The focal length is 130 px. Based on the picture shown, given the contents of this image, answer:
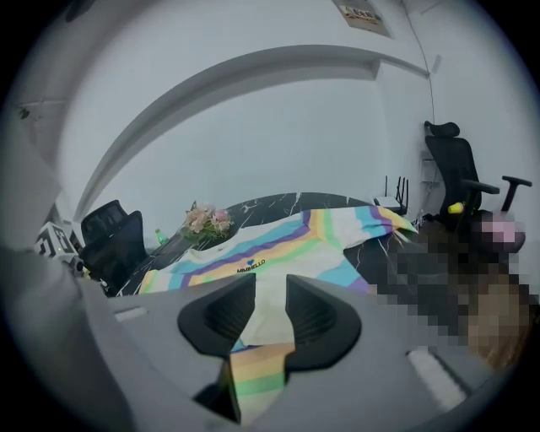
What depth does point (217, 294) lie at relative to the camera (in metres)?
0.061

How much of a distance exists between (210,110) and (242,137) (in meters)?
0.284

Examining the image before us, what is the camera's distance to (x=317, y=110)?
0.644m

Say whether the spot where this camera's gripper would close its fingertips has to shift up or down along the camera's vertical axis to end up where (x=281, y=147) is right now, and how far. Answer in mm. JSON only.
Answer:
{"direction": "up", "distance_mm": 453}

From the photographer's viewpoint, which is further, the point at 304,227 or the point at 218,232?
the point at 218,232

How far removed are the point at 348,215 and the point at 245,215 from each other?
0.338 metres

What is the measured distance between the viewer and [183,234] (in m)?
0.317

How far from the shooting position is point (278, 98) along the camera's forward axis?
2.014 ft

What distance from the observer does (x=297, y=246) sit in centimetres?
23.5

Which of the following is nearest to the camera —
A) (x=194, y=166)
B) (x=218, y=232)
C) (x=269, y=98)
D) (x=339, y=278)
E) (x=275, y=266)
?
(x=339, y=278)

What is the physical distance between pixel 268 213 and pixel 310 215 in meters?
0.159

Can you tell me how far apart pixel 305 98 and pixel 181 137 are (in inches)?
33.09

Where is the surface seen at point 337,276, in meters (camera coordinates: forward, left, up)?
(0.156, -0.090, -0.090)

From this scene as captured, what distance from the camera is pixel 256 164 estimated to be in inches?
30.57

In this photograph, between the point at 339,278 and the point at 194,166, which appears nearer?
the point at 339,278

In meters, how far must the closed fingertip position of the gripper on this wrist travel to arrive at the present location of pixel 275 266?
0.109

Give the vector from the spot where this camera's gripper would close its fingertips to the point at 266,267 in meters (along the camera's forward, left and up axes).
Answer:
(0.105, 0.005, -0.044)

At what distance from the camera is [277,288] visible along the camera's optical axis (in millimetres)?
169

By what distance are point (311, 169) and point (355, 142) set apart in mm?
375

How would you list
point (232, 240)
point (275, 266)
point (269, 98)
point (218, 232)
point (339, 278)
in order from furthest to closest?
point (269, 98) > point (218, 232) > point (232, 240) > point (275, 266) > point (339, 278)

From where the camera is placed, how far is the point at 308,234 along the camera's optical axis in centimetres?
25.7

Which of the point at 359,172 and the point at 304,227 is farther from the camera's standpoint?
the point at 359,172

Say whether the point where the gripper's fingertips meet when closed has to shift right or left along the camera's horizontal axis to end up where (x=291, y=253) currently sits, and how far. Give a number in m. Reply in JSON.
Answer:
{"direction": "right", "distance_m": 0.040}

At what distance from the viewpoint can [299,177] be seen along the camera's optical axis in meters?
0.817

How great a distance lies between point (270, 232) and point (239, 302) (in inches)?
8.96

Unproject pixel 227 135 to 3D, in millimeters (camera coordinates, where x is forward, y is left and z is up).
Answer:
(696, 285, 475)

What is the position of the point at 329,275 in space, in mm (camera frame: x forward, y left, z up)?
(162, -80, -91)
